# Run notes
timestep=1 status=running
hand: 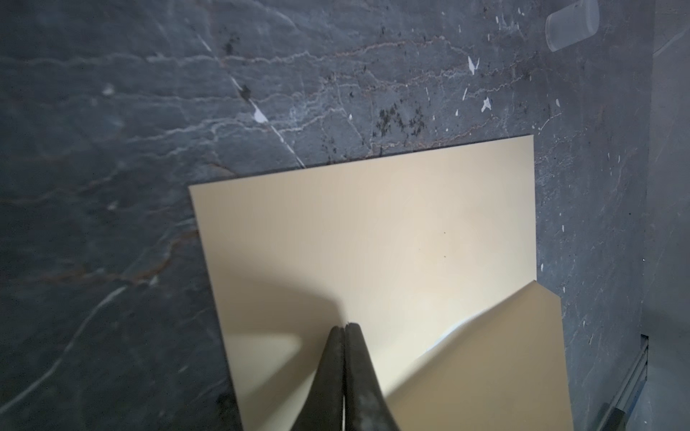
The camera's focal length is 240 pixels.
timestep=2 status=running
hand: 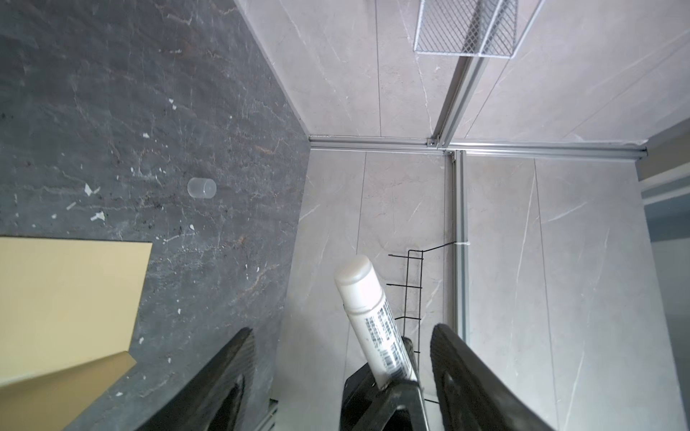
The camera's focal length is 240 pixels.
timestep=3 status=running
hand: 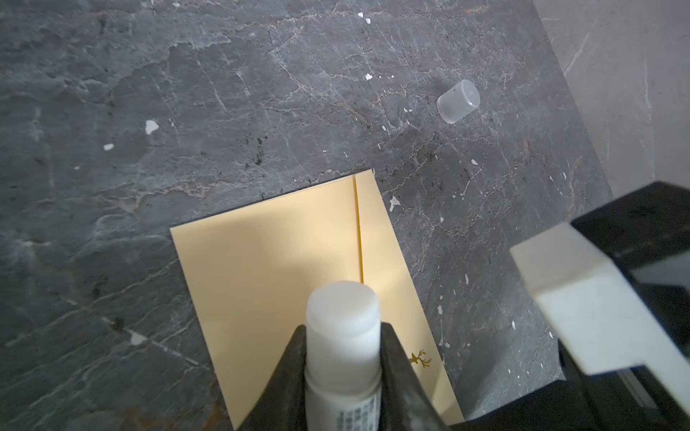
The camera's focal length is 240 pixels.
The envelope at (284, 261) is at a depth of 0.117 m.
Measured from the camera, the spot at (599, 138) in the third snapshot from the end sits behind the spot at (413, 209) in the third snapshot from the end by 0.151 m.
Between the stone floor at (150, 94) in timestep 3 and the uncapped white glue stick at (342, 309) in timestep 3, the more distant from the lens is the stone floor.
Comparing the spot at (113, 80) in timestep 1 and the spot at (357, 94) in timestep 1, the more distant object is the spot at (357, 94) in timestep 1.
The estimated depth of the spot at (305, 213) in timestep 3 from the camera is 0.128 m.
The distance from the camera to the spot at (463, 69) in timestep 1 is 0.136 m.
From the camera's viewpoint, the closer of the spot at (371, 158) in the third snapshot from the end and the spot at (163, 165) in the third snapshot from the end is the spot at (163, 165) in the third snapshot from the end.
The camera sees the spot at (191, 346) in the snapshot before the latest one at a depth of 0.345 m.
